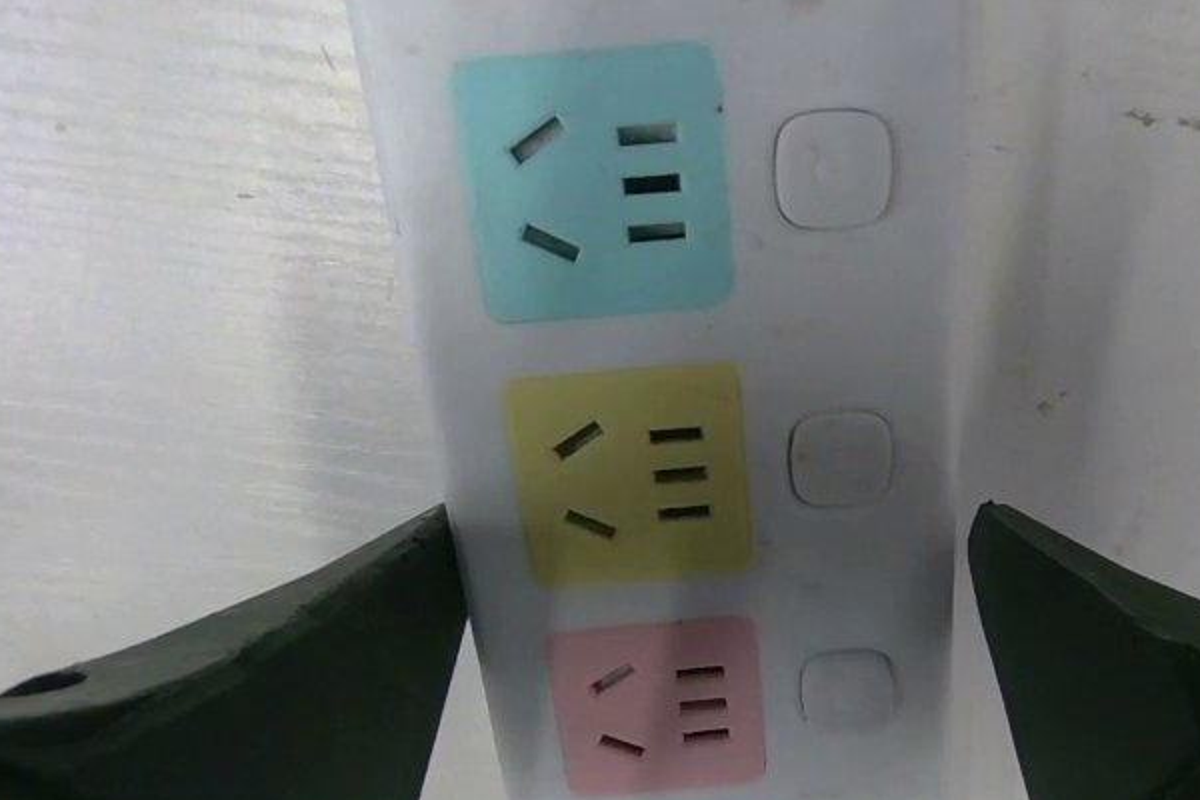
Give your best guess for how wide the pink socket at pixel [657, 681] is. I need it in metres. Round it. -> ~0.03 metres
Looking at this photo, is the pink socket at pixel [657, 681] or the power strip farther from where the picture was taken? -> the pink socket
